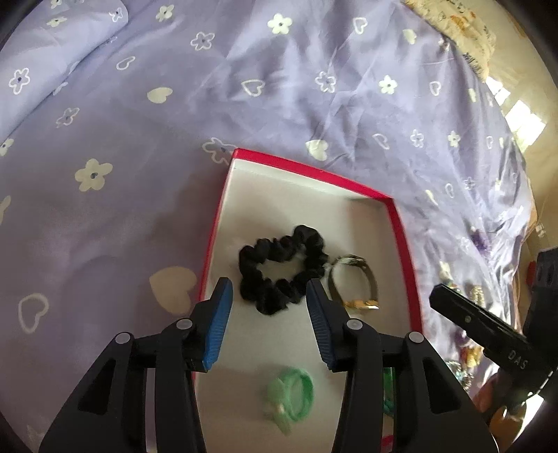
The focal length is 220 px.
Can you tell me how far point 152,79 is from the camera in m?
0.234

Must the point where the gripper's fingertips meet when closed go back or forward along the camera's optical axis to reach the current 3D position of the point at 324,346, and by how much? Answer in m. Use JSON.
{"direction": "back", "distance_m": 0.054}

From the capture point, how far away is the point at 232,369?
13.0cm

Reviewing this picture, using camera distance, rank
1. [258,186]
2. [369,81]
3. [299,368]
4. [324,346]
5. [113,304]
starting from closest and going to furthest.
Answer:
1. [324,346]
2. [113,304]
3. [299,368]
4. [258,186]
5. [369,81]

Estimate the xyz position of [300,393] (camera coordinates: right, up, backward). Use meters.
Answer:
(0.024, -0.125, -0.128)

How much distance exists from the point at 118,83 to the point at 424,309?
545mm

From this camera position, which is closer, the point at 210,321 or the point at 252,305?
the point at 210,321

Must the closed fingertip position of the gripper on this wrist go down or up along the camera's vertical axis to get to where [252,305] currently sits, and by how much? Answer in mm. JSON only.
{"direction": "down", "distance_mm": 25}

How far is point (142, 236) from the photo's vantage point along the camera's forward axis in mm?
155

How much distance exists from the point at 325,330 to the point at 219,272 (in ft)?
0.351

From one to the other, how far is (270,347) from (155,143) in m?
0.228

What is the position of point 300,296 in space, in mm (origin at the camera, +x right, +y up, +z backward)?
(25, -55, -170)

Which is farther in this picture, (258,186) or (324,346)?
(258,186)

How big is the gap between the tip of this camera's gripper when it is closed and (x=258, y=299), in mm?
31

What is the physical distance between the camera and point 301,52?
28.1cm

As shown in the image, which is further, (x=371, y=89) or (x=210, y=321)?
(x=371, y=89)

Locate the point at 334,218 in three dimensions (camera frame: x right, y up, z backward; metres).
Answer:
(0.072, 0.012, -0.232)

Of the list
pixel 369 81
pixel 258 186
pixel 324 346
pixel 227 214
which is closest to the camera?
pixel 324 346

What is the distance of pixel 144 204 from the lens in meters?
0.168

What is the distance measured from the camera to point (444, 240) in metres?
0.284

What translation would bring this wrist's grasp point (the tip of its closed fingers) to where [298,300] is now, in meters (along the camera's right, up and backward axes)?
(0.024, -0.023, -0.038)

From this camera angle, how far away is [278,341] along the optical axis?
0.495 ft

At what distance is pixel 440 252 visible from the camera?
0.270 m

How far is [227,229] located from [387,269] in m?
0.182

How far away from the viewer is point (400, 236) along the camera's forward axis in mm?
227

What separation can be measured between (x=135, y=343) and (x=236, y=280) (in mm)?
106

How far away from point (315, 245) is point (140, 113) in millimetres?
261
